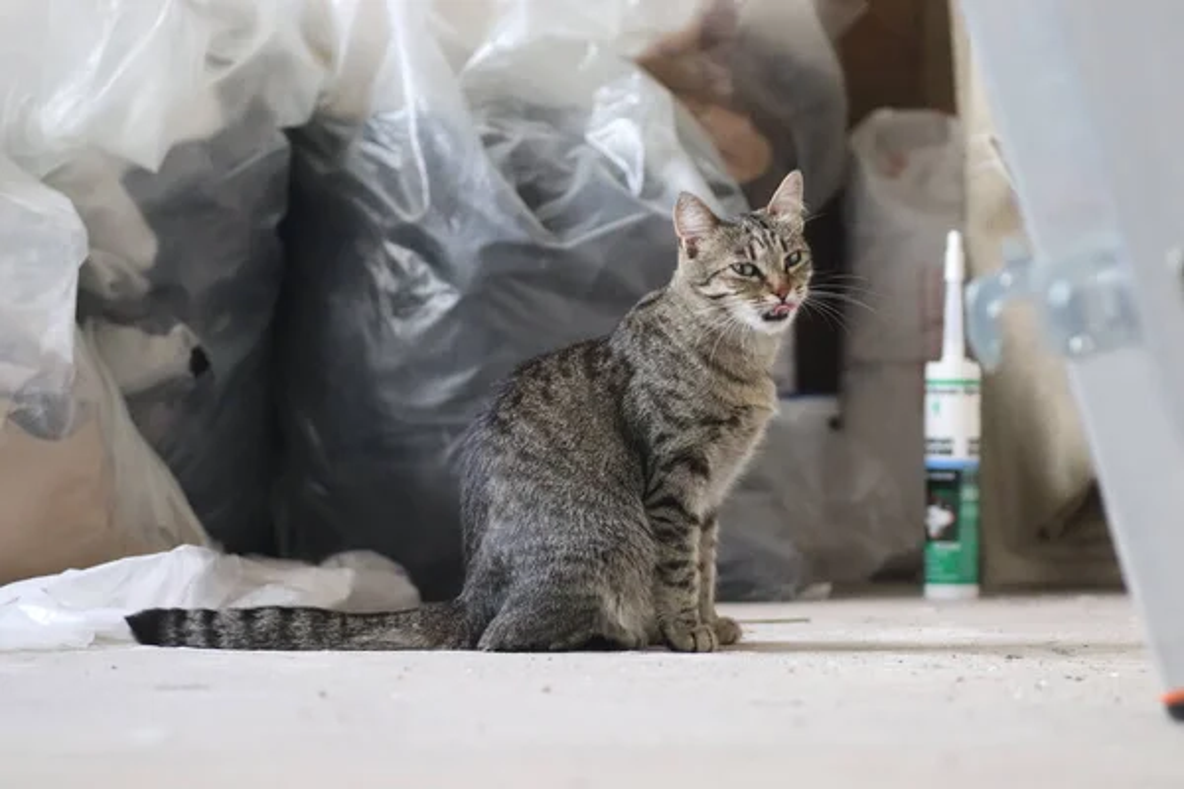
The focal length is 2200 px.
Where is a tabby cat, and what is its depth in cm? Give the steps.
Pixel: (596, 468)
Endpoints: (164, 645), (810, 273)
Span in pixels = sqrt((810 - 164)^2 + (645 - 273)^2) = 745 px
Physical span: about 59.0 cm
Distance from the camera = focal length * physical span / span in pixels = 2200 * 59.0 / 745 = 174.2 cm
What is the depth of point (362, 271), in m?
2.070
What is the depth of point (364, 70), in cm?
208.5
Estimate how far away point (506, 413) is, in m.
1.781
